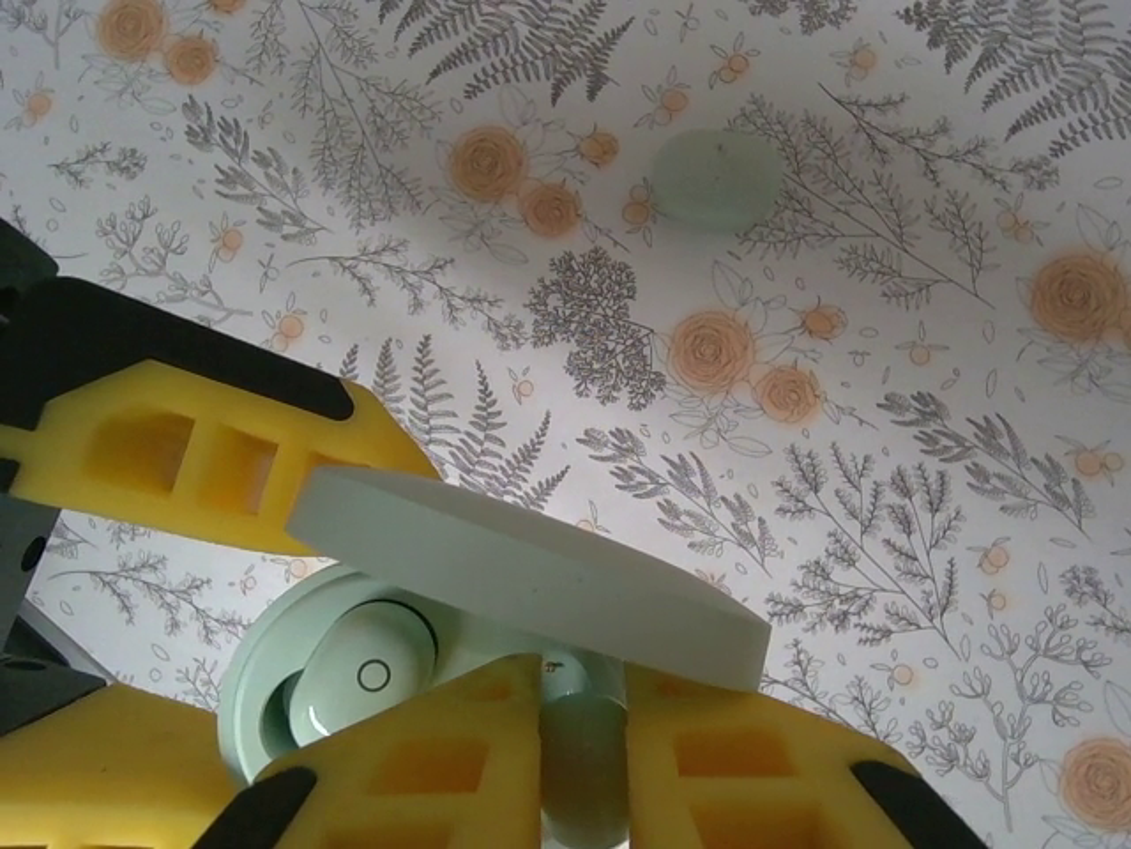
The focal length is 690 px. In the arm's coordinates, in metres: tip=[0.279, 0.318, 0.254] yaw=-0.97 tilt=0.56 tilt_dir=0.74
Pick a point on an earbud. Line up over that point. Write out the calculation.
Earbud: at (375, 658)
Going straight down, the gripper lands at: (579, 687)
Error right in the image ≈ -0.025 m
Error up in the image ≈ 0.006 m
Image right, in the arm's axes = (cos(yaw), sin(yaw)) = (cos(-0.97), sin(-0.97)) = (0.565, -0.825)
Image up, in the arm's axes = (-sin(yaw), cos(yaw)) = (0.825, 0.565)
Move = error right · image right + error up · image up = -0.025 · (0.565, -0.825) + 0.006 · (0.825, 0.565) = (-0.009, 0.024) m
Goal = tip + move = (0.279, 0.318) + (-0.009, 0.024) = (0.270, 0.342) m
Distance to move = √((-0.009)² + 0.024²) = 0.026 m
Lined up to begin with (within 0.02 m)? 0.026 ≥ 0.02, so no
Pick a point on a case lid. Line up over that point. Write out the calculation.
Case lid: at (508, 565)
Going straight down, the gripper lands at: (579, 687)
Error right in the image ≈ -0.004 m
Error up in the image ≈ 0.019 m
Image right, in the arm's axes = (cos(yaw), sin(yaw)) = (cos(-0.97), sin(-0.97)) = (0.565, -0.825)
Image up, in the arm's axes = (-sin(yaw), cos(yaw)) = (0.825, 0.565)
Move = error right · image right + error up · image up = -0.004 · (0.565, -0.825) + 0.019 · (0.825, 0.565) = (0.013, 0.014) m
Goal = tip + move = (0.279, 0.318) + (0.013, 0.014) = (0.292, 0.332) m
Distance to move = √(0.013² + 0.014²) = 0.019 m
Lined up to begin with (within 0.02 m)? 0.019 < 0.02, so yes
